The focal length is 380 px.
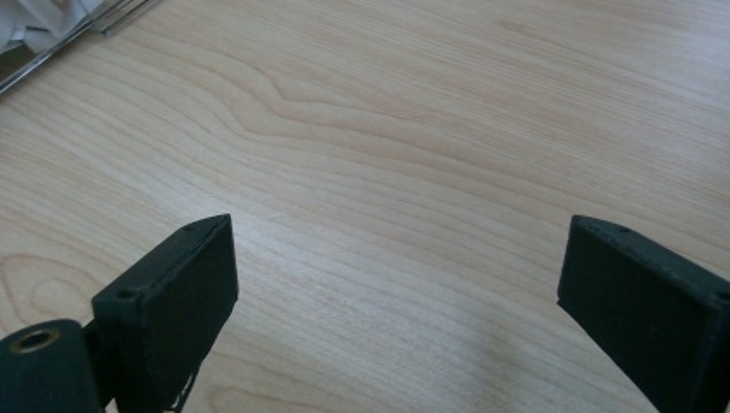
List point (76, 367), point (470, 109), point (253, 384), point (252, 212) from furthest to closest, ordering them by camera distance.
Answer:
point (470, 109), point (252, 212), point (253, 384), point (76, 367)

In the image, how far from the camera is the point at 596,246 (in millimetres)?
81

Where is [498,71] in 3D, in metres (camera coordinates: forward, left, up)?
(0.189, -0.068, 0.068)

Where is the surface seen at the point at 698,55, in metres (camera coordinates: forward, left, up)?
(0.192, -0.173, 0.078)

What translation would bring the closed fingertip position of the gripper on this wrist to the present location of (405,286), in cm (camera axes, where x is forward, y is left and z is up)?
(2.0, -0.6, -2.2)

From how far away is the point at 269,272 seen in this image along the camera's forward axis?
136 mm

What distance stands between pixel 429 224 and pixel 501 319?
0.042 metres

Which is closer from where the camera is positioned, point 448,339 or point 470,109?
point 448,339

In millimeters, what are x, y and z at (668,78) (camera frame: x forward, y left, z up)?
(184, -151, 64)

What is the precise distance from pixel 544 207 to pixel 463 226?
3.4cm

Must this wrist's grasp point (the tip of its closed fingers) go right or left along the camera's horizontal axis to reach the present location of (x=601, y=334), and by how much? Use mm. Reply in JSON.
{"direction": "right", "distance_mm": 43}

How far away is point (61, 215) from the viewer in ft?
0.488

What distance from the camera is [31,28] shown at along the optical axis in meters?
0.184

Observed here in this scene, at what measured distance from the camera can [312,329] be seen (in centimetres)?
12.5

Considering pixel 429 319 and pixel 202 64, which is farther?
pixel 202 64

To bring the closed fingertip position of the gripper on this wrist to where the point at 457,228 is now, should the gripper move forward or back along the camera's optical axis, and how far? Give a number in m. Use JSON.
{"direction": "forward", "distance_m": 0.031}

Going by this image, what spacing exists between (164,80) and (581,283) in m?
0.201

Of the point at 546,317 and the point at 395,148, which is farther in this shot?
the point at 395,148

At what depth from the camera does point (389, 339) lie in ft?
0.404

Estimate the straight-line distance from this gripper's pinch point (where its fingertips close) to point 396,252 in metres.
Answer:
0.029

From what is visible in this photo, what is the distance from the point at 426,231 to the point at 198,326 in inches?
3.54

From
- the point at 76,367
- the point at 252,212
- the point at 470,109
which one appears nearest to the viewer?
the point at 76,367

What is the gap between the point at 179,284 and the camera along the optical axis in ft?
0.224

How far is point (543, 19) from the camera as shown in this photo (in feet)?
0.690

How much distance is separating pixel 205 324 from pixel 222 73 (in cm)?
15.2

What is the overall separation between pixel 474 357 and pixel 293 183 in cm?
9.4

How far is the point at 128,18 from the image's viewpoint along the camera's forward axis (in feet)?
0.706
